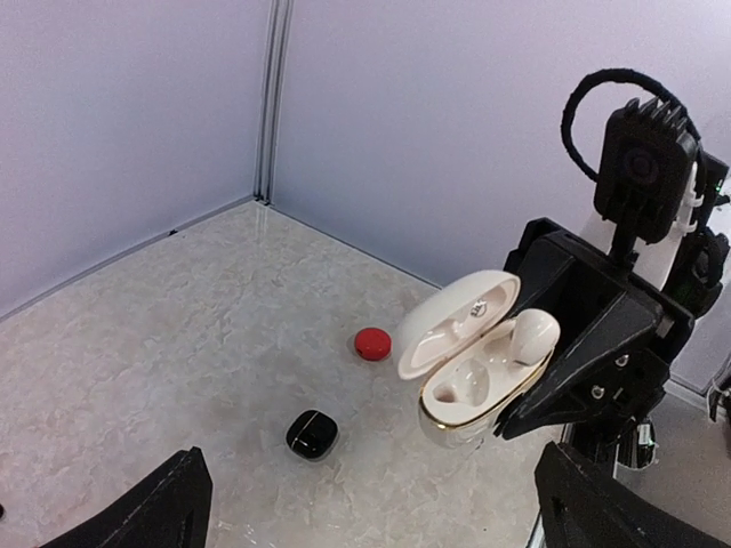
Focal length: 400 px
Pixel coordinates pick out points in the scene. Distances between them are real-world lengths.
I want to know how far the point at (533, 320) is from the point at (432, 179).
The distance is about 59 centimetres.

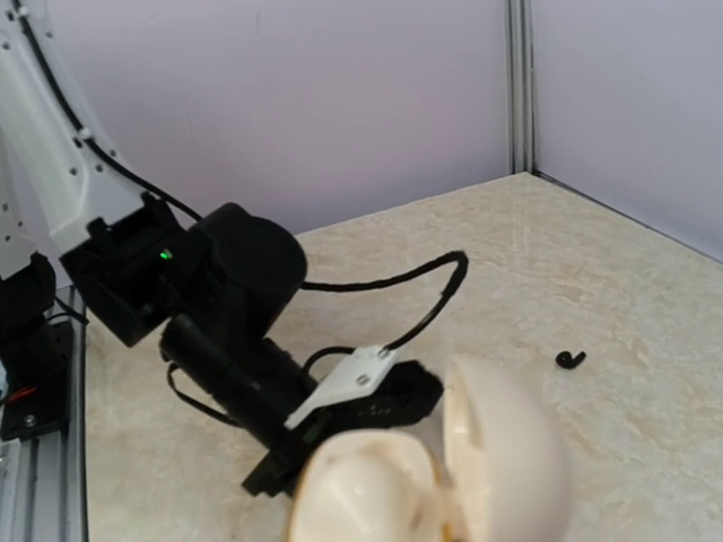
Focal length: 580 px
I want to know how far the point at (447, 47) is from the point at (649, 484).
The distance is about 70 centimetres.

